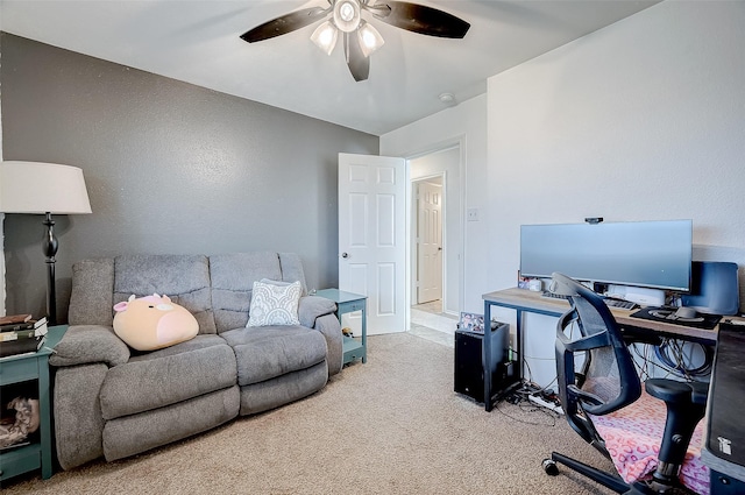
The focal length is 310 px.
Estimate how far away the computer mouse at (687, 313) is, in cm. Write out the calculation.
Opposite edges: (675, 312), (696, 314)
True size ≈ 9.9 cm
Size in the image = sqrt((696 - 675)^2 + (314 - 312)^2) = 21 px
Depth = focal length * true size / size in the image = 310 * 9.9 / 21 = 146.1 cm
